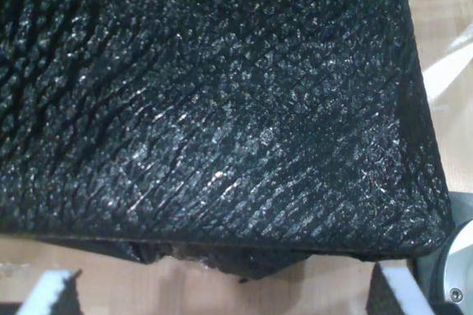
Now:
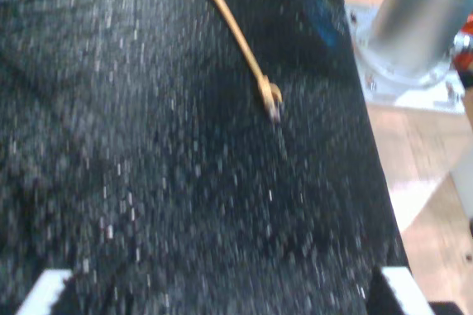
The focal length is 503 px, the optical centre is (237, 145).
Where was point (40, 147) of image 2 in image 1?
out of view
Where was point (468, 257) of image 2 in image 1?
out of view
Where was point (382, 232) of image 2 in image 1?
out of view
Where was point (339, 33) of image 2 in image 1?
out of view
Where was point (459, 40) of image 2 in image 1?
out of view
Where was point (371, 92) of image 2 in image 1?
out of view
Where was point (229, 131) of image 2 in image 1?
out of view
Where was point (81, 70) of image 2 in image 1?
out of view
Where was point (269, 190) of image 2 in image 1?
out of view
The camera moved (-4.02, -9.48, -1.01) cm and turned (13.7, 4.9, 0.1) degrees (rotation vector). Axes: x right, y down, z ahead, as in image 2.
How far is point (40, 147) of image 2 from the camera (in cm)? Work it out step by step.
Same point in image 1: out of view, so can't triangulate
Depth by eye: about 36.0 cm
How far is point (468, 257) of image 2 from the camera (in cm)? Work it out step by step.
Same point in image 1: out of view, so can't triangulate
Depth by eye: about 46.5 cm
